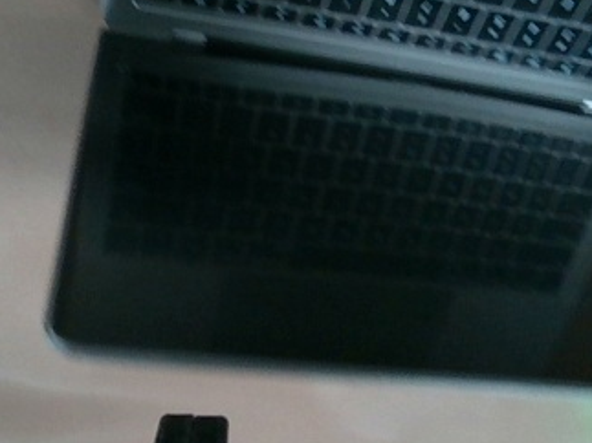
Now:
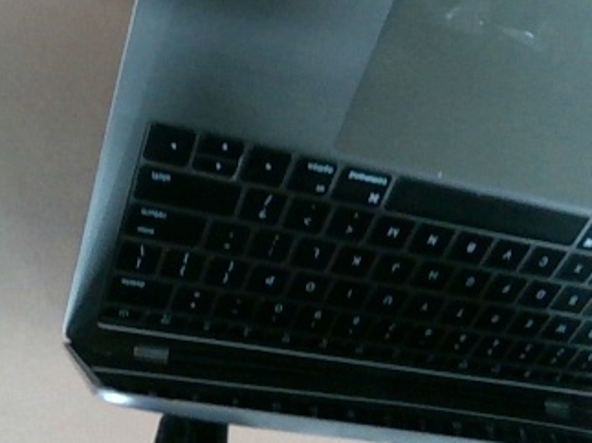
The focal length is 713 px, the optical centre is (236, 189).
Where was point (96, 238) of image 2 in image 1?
out of view
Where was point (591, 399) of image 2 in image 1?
out of view
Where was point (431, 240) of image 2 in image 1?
out of view
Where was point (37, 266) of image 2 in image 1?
out of view
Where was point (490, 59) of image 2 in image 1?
out of view
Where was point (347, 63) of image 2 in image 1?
out of view
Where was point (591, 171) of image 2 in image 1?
out of view
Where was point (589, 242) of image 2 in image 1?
out of view
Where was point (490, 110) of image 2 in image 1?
out of view
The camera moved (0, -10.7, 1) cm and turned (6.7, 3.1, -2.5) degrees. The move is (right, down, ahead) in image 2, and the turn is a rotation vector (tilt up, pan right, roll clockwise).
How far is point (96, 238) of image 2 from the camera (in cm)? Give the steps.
Same point in image 1: out of view, so can't triangulate
Depth ≈ 28.8 cm
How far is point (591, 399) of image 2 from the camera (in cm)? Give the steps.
Same point in image 1: out of view, so can't triangulate
Depth ≈ 37.9 cm
